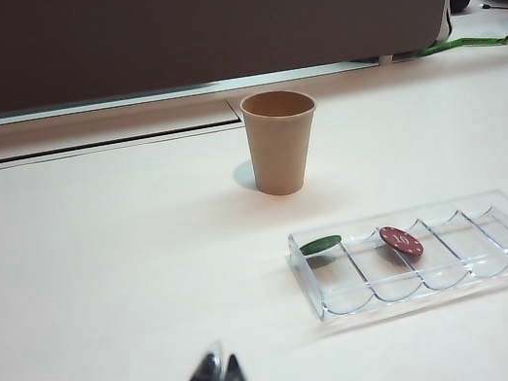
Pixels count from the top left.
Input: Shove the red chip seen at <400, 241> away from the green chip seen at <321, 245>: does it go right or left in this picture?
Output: right
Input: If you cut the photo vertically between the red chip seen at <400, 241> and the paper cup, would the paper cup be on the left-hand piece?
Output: yes
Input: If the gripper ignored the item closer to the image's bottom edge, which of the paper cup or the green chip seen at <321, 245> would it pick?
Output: the paper cup
